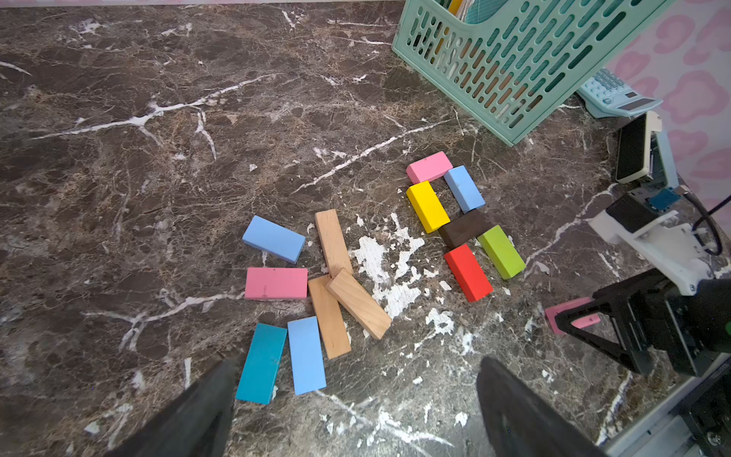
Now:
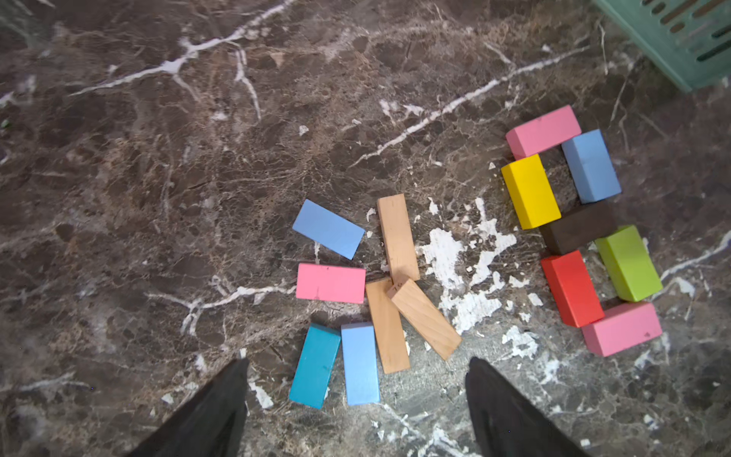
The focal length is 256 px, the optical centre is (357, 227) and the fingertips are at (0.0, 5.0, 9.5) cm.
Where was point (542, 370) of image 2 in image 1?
[461, 343]
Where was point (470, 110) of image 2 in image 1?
[380, 155]
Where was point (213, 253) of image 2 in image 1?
[163, 268]
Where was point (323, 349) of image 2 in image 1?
[270, 341]
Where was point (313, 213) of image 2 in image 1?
[261, 224]
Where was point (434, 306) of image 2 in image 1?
[367, 294]
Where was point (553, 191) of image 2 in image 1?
[443, 206]
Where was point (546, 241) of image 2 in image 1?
[445, 241]
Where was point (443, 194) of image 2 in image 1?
[366, 211]
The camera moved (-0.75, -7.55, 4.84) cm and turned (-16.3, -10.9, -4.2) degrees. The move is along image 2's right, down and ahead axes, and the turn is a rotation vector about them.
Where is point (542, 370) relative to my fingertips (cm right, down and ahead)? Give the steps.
Match in image 1: (461, 343)
Lens distortion: small
Without the rotation = (461, 343) rotated by (16.3, 10.9, 4.2) degrees = (504, 279)
Shift in y = 279 - 370 = -91 px
Pixels from centre = 279 - 227 = 52 px
Depth = (focal length * move down - pixels from centre * move ahead) / shift = (256 * (-7.55) - 52 * 4.84) / (-91) = (-1932.8 - 251.68) / (-91) = -2184.48 / (-91) = 24.0 cm
Right of the camera ≈ 17.5 cm
Down from the camera ≈ 12.6 cm
From the fingertips = (right, down, depth) - fingertips = (17.5, 12.6, 24.0) - (0.0, 5.0, 9.5) = (17.5, 7.6, 14.5) cm
If I closed now, would that point be between the fingertips? no
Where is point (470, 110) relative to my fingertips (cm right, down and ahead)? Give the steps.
Match in image 1: (380, 155)
Lens distortion: small
Without the rotation = (380, 155) rotated by (16.3, 10.9, 4.2) degrees = (447, 66)
Shift in y = 66 - 110 = -44 px
Pixels from centre = 66 - 227 = -161 px
Depth = (focal length * move down - pixels from centre * move ahead) / shift = (256 * (-7.55) - (-161) * 4.84) / (-44) = (-1932.8 - (-779.24)) / (-44) = -1153.56 / (-44) = 26.2 cm
Right of the camera ≈ 11.6 cm
Down from the camera ≈ -11.2 cm
From the fingertips = (right, down, depth) - fingertips = (11.6, -11.2, 26.2) - (0.0, 5.0, 9.5) = (11.6, -16.2, 16.7) cm
If I closed now, would that point be between the fingertips? no
